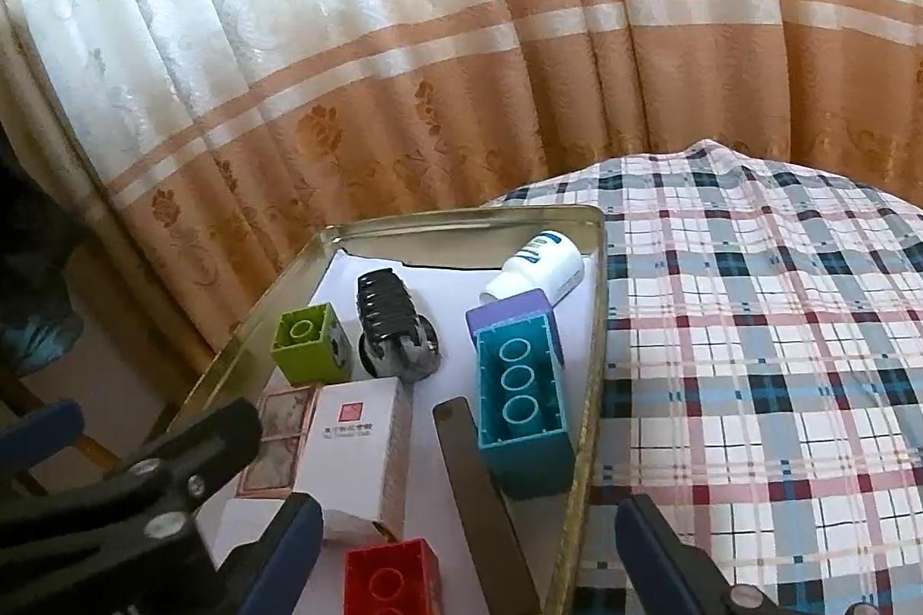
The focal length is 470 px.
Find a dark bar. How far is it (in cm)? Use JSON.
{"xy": [489, 520], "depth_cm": 15.8}
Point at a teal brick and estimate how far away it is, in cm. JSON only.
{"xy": [523, 414], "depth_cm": 17.2}
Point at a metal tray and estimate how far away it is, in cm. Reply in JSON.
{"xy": [585, 460], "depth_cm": 14.6}
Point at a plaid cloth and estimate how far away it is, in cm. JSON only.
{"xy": [803, 384], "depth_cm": 19.0}
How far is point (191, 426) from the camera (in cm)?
9.7
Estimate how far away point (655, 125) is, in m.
0.472
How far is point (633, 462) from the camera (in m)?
0.195
